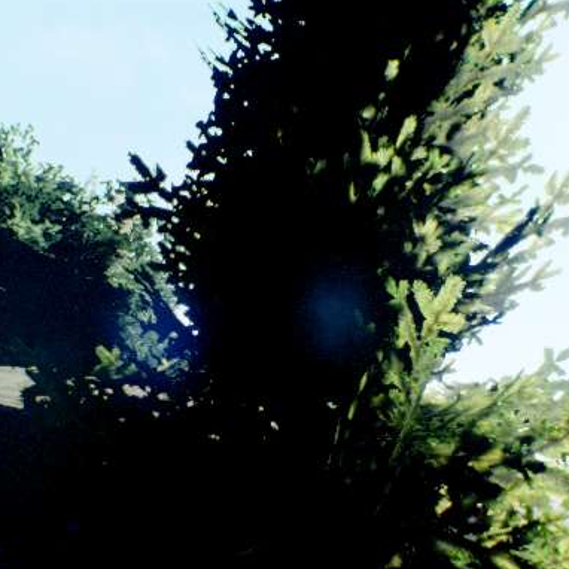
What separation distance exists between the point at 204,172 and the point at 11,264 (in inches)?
989

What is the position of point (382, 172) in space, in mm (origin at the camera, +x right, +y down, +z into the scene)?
(1458, -1687, 7552)

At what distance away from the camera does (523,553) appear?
233 inches

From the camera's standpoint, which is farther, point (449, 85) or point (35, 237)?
point (35, 237)

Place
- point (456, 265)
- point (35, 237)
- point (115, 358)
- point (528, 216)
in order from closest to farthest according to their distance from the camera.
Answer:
point (456, 265) < point (528, 216) < point (115, 358) < point (35, 237)

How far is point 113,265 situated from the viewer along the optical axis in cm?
3394

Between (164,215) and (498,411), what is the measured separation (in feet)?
20.9

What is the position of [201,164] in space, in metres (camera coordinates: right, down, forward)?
(-1.42, -1.99, 8.13)

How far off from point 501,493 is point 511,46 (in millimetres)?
6477

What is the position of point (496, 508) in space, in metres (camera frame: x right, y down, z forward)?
(2.13, 2.27, 4.77)

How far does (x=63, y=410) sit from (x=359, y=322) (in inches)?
123

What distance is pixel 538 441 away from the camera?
4.75m

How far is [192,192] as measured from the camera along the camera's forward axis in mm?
7874

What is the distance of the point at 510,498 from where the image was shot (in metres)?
4.73

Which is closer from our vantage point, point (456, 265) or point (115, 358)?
point (456, 265)

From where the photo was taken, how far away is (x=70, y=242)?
29264mm

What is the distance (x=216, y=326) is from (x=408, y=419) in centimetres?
370

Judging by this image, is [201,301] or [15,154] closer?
[201,301]

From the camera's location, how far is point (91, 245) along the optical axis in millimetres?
30730

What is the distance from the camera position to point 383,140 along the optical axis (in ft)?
22.7

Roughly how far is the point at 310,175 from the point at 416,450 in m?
3.54

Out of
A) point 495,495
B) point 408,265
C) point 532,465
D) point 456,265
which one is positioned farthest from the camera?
point 456,265

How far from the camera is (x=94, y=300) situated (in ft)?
103
